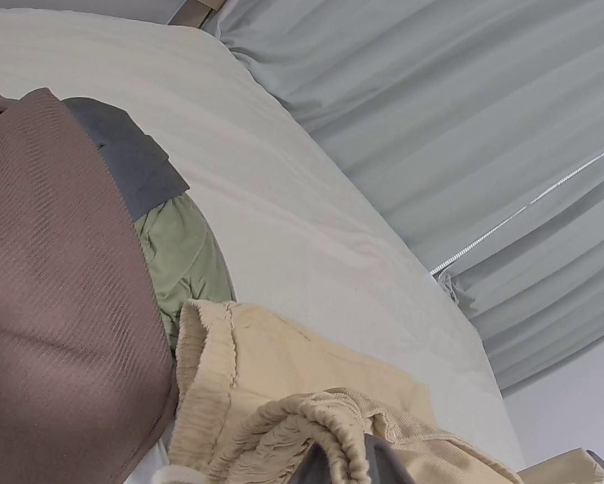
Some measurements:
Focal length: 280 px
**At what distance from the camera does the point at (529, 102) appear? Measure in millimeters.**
859 mm.

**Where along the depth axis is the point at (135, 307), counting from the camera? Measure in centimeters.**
16.5 cm.

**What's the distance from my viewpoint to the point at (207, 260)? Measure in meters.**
0.243 m.

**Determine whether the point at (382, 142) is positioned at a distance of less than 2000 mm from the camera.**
Yes.

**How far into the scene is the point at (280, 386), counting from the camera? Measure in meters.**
0.201 m.

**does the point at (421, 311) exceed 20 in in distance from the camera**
Yes.

